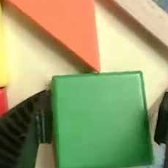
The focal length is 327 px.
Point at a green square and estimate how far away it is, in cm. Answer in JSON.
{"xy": [99, 119], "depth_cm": 11.9}
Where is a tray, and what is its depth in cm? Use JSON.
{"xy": [158, 28], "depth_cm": 12.8}
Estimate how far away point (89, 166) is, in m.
0.118
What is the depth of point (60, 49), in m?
0.132
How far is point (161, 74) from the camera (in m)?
0.136
